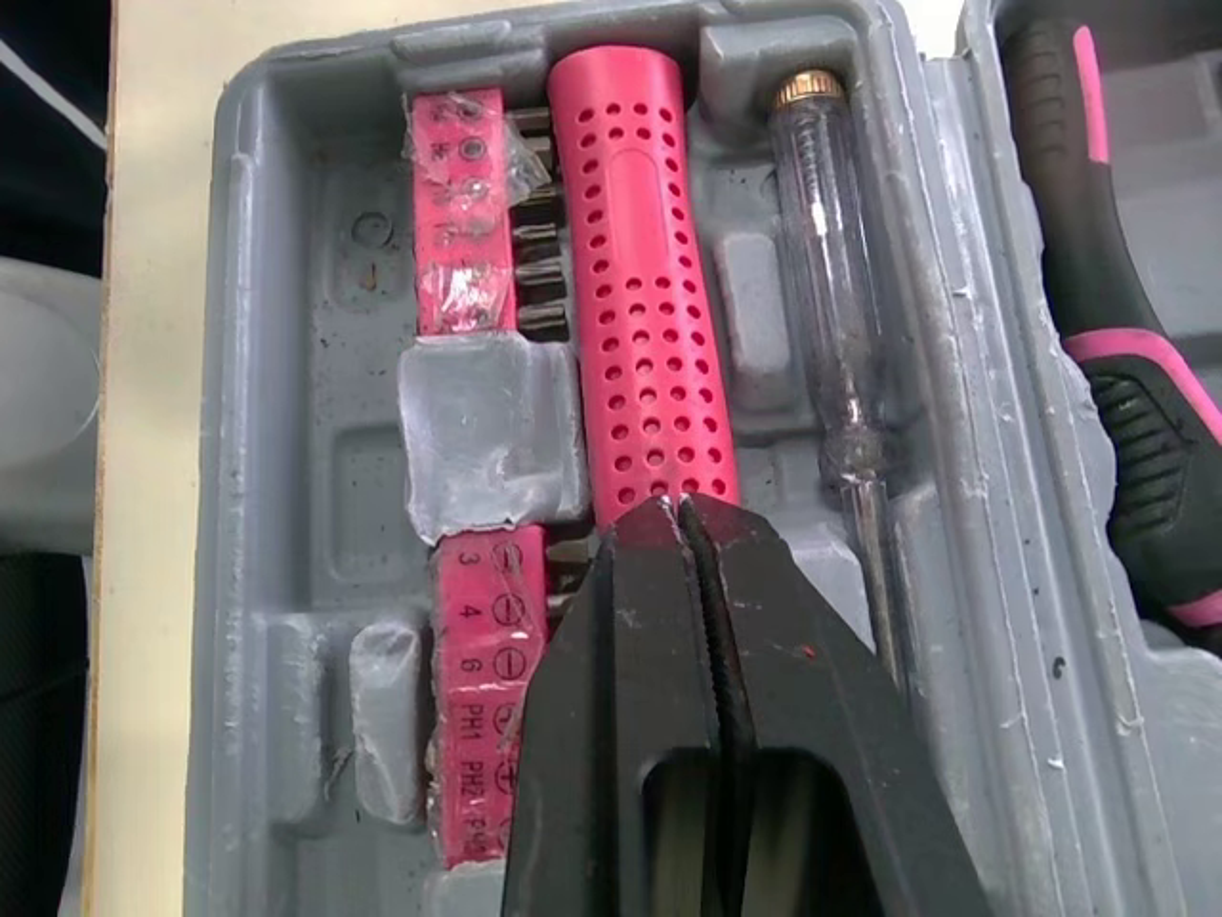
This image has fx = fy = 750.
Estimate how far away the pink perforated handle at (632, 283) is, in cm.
11.7
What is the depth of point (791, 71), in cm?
12.6
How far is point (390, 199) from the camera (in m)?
0.140
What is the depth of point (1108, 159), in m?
0.117
